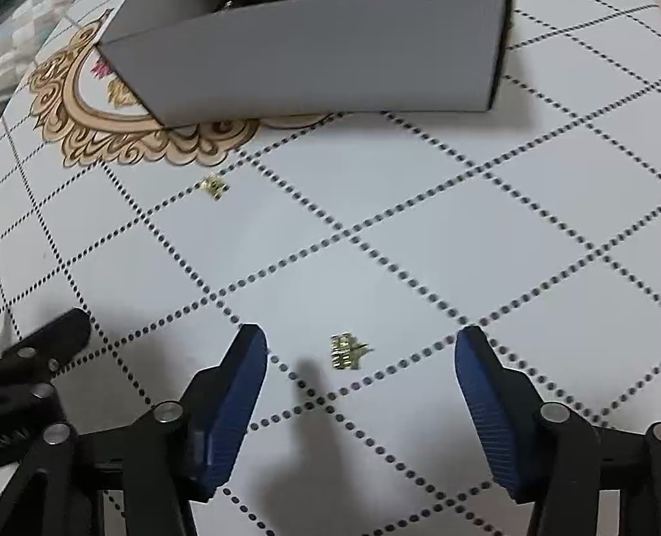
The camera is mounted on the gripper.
Depth ordering question: point column 440, row 488 in front of point column 102, row 172 relative to the camera?
Options: Yes | No
Answer: Yes
So how far away from us is point column 92, row 174 in this picture?
Options: 344 mm | 212 mm
Answer: 212 mm
Point column 434, row 261 is how far from the camera?
Options: 155 mm | 80 mm
Answer: 155 mm
